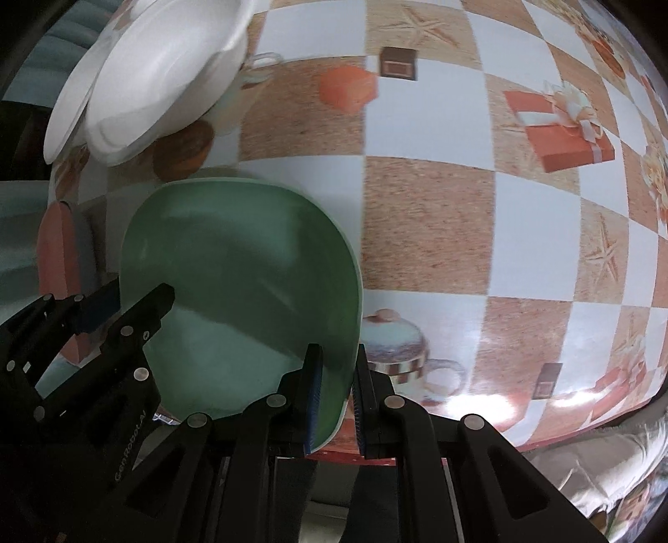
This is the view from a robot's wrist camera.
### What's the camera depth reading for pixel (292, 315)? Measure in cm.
13.3

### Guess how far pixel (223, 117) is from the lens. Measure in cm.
14.4

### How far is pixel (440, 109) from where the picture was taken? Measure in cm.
12.3

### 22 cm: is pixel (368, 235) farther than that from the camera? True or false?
False.

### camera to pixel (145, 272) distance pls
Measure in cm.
12.2

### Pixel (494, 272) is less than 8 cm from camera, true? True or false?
False.

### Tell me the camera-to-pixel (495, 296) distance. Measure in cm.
14.0

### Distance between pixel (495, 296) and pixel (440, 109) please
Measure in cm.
12.3

